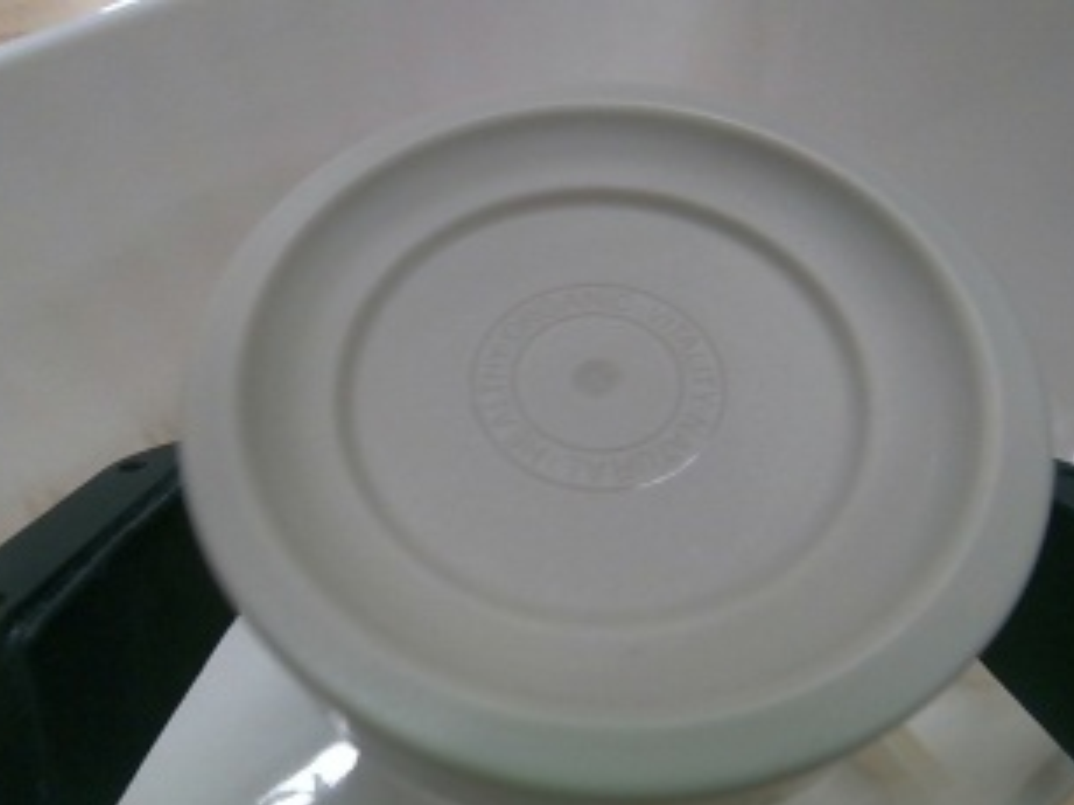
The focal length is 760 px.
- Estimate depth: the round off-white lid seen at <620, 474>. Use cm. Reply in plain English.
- The distance between the lens and the round off-white lid seen at <620, 474> is 7cm.
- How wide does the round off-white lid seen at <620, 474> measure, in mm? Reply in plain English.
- The span of the round off-white lid seen at <620, 474> from edge to edge is 73mm.
